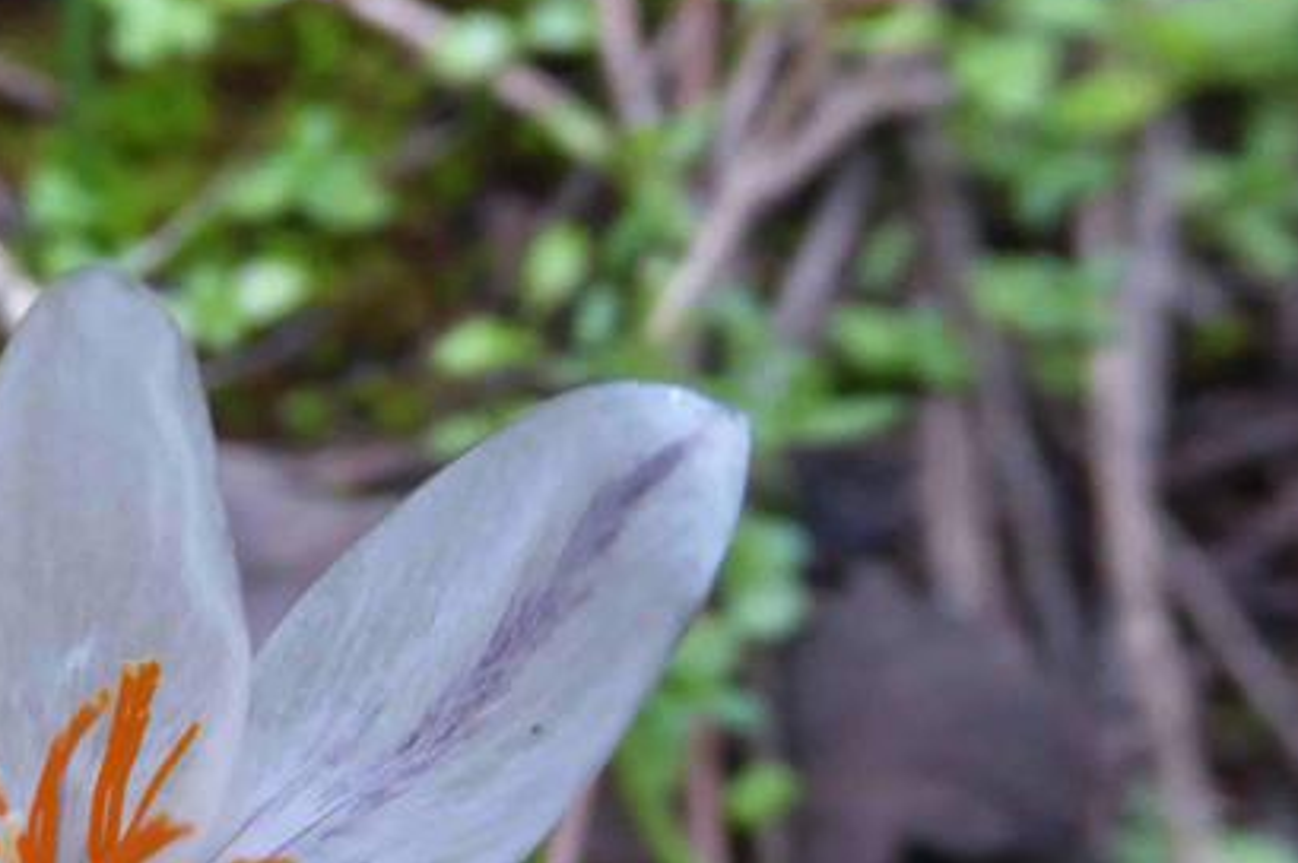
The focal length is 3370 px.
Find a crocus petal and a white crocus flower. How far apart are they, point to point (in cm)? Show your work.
Crocus petal: at (84, 547), depth: about 12.2 cm
White crocus flower: at (122, 807), depth: about 12.3 cm
Offset across the image: about 1.0 cm
Depth offset = 12.3 - 12.2 = 0.1 cm
Distance = sqrt(offset across the image^2 + depth offset^2) = sqrt(1.0^2 + 0.1^2) = 1.0 cm
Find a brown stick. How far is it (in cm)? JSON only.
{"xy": [1147, 540], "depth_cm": 17.3}
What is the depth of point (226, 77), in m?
0.18
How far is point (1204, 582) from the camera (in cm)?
17.4
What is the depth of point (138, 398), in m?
0.12
